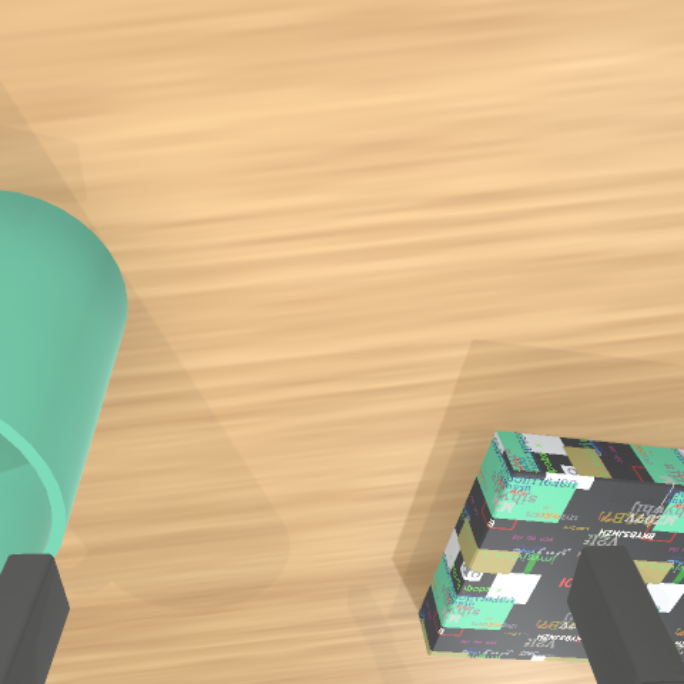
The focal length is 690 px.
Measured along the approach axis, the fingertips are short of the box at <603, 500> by 4.6 inches.
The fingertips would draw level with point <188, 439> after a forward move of 5.1 inches.
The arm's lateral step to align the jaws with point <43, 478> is 2.3 inches left.
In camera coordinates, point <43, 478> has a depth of 5.9 inches.
